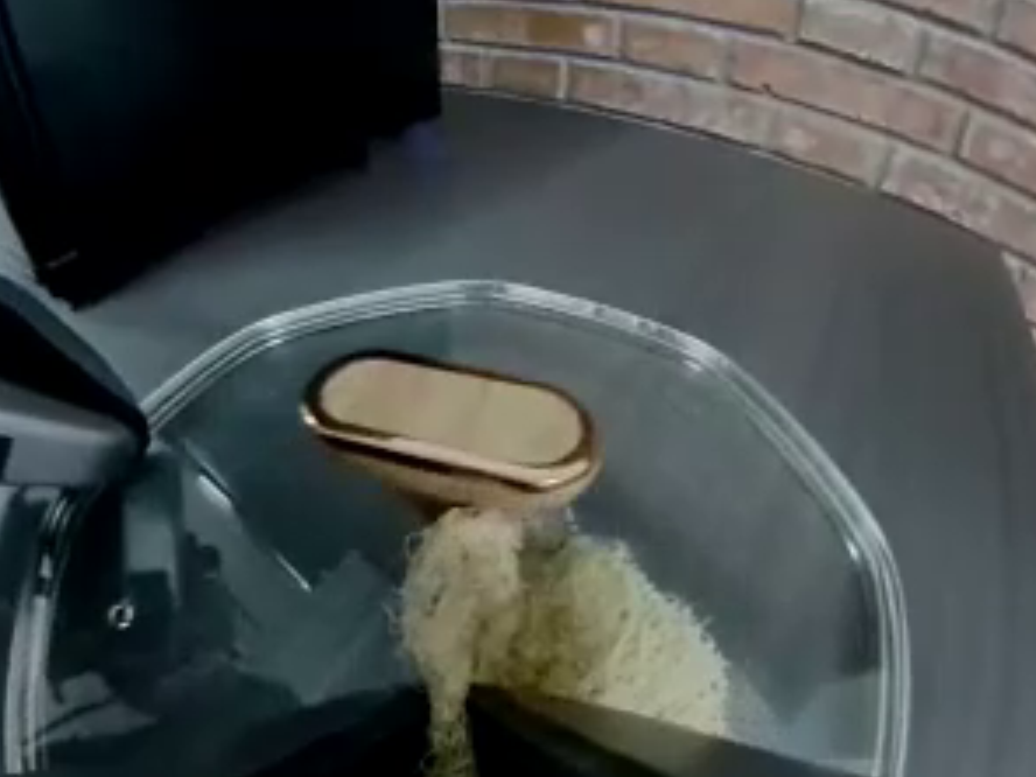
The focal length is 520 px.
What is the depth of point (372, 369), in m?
0.134
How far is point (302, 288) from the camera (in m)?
0.295
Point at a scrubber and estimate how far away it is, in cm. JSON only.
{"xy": [551, 628], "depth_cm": 11.0}
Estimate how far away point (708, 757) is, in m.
0.067
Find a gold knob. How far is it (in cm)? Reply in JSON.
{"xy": [449, 425], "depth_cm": 12.0}
